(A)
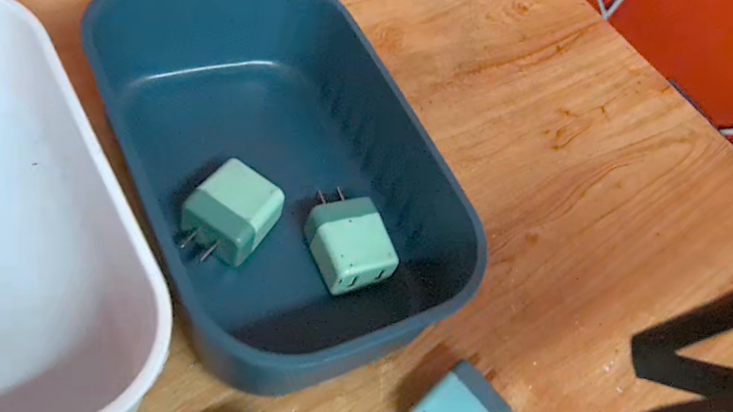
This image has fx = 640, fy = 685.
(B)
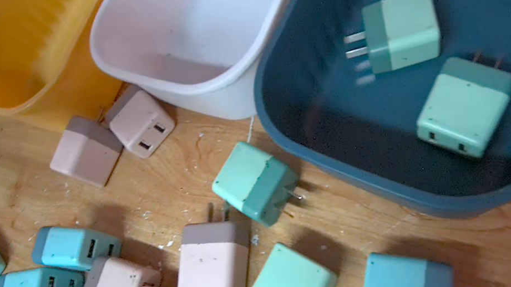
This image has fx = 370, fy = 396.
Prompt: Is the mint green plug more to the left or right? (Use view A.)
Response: Left

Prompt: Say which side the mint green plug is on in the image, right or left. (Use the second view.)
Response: Right

